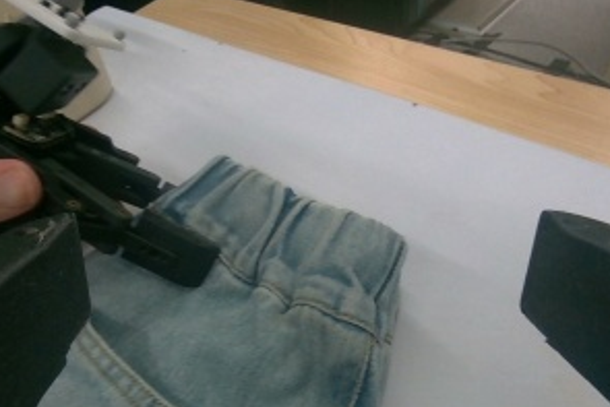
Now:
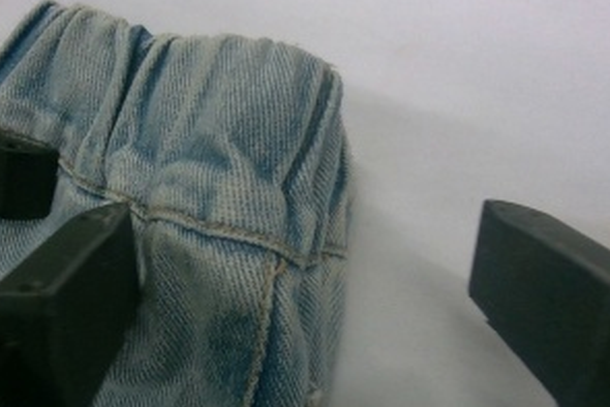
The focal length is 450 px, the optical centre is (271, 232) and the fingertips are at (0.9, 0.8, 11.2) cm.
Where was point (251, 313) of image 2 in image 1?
[358, 362]
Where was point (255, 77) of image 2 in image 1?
[366, 239]
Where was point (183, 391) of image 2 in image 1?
[303, 401]
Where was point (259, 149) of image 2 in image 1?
[365, 278]
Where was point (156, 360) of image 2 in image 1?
[292, 380]
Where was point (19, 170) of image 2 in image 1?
[198, 257]
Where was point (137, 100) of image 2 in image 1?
[285, 231]
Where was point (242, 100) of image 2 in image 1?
[360, 251]
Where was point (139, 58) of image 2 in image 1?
[288, 207]
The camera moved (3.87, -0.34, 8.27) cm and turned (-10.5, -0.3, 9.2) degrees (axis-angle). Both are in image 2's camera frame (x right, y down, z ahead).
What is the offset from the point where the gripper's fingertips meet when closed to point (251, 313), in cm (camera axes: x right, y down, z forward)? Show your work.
In image 1: (358, 362)
Lens distortion: small
Corrected for the turn = (358, 362) rotated by (10.5, 0.3, -9.2) degrees = (370, 262)
Parallax in x = 370 - 251 = 119 px
Pixels from centre = 370 - 271 = 99 px
Depth = (focal length × move right - pixels from centre × move ahead) / parallax = (450 × 3.87 - 99 × 8.27) / 119 = (1741.5 - 818.73) / 119 = 922.77 / 119 = 7.8 cm
Right of the camera = (x - centre x) × depth / focal length = (251 - 271) × 7.8 / 450 = -0.3 cm
Down from the camera = (y - centre y) × depth / focal length = (313 - 232) × 7.8 / 450 = 1.4 cm
From the fingertips = (right, down, depth) - fingertips = (-0.3, 1.4, 7.8) - (0.9, 0.8, 11.2) = (-1.2, 0.6, -3.4) cm
Between the fingers? maybe
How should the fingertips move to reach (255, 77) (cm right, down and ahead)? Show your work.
In image 1: (366, 239)
Lens distortion: small
Corrected for the turn = (366, 239) rotated by (10.5, 0.3, -9.2) degrees = (363, 140)
Parallax in x = 363 - 255 = 108 px
Pixels from centre = 363 - 271 = 92 px
Depth = (focal length × move right - pixels from centre × move ahead) / parallax = (450 × 3.87 - 92 × 8.27) / 108 = (1741.5 - 760.84) / 108 = 980.66 / 108 = 9.1 cm
Right of the camera = (x - centre x) × depth / focal length = (255 - 271) × 9.1 / 450 = -0.3 cm
Down from the camera = (y - centre y) × depth / focal length = (77 - 232) × 9.1 / 450 = -3.1 cm
From the fingertips = (right, down, depth) - fingertips = (-0.3, -3.1, 9.1) - (0.9, 0.8, 11.2) = (-1.2, -3.9, -2.1) cm
Between the fingers? no
